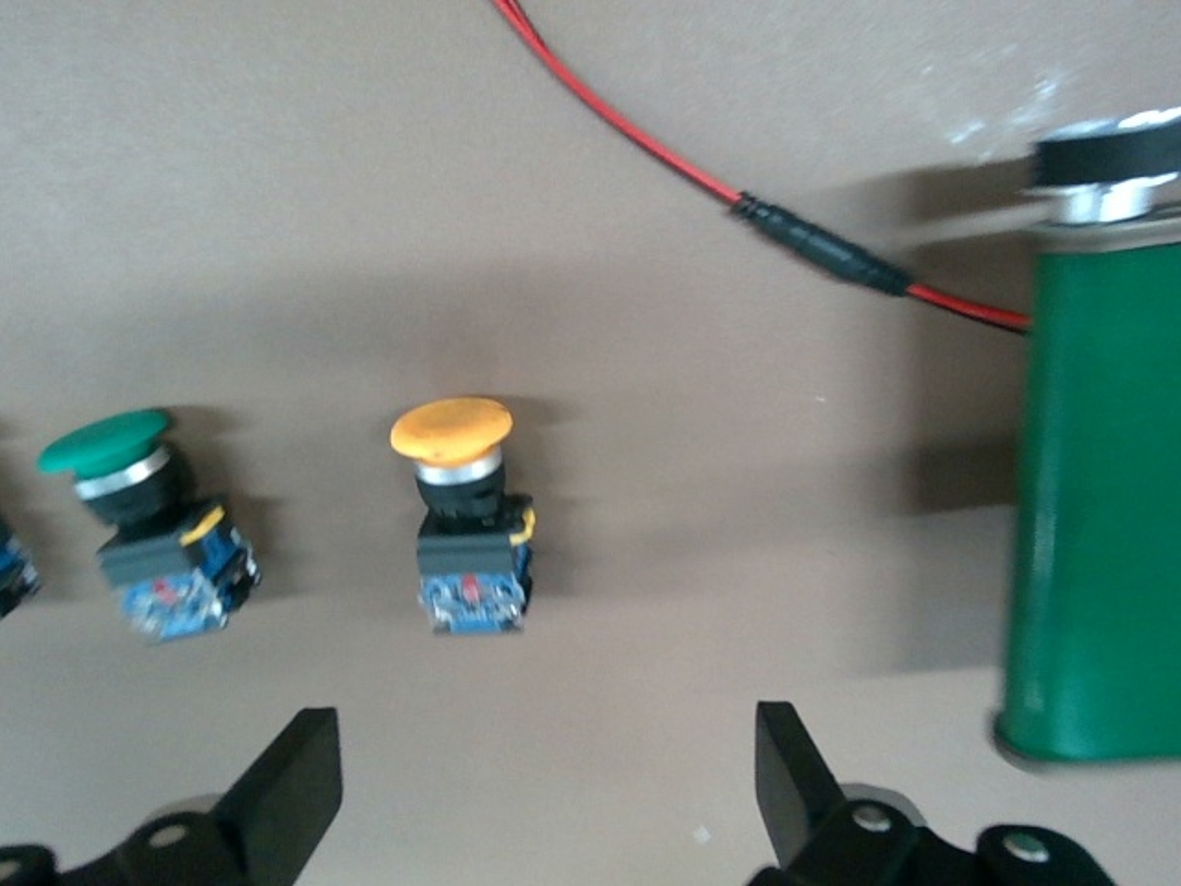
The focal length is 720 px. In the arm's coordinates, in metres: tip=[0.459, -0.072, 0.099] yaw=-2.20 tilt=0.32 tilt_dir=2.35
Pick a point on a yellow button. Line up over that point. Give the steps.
Yellow button: pixel (456, 432)
Going straight down, the gripper lands at: (582, 505)
Error right in the picture ≈ -0.036 m
Error up in the picture ≈ 0.039 m
Picture right, in the arm's axes = (cos(yaw), sin(yaw)) = (cos(-2.20), sin(-2.20)) = (-0.589, -0.808)
Picture up, in the arm's axes = (-sin(yaw), cos(yaw)) = (0.808, -0.589)
Move = error right × picture right + error up × picture up = -0.036 × (-0.589, -0.808) + 0.039 × (0.808, -0.589) = (0.053, 0.006) m
Target = tip + move = (0.459, -0.072) + (0.053, 0.006) = (0.512, -0.066) m
Length of the move = √(0.053² + 0.006²) = 0.053 m
Lined up to begin with (within 0.02 m)? 0.053 ≥ 0.02, so no
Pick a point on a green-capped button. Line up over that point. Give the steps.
Green-capped button: pixel (104, 447)
Going straight down, the gripper lands at: (582, 505)
Error right in the picture ≈ -0.152 m
Error up in the picture ≈ 0.036 m
Picture right, in the arm's axes = (cos(yaw), sin(yaw)) = (cos(-2.20), sin(-2.20)) = (-0.589, -0.808)
Picture up, in the arm's axes = (-sin(yaw), cos(yaw)) = (0.808, -0.589)
Move = error right × picture right + error up × picture up = -0.152 × (-0.589, -0.808) + 0.036 × (0.808, -0.589) = (0.119, 0.102) m
Target = tip + move = (0.459, -0.072) + (0.119, 0.102) = (0.578, 0.030) m
Length of the move = √(0.119² + 0.102²) = 0.157 m
Lined up to begin with (within 0.02 m)? 0.157 ≥ 0.02, so no
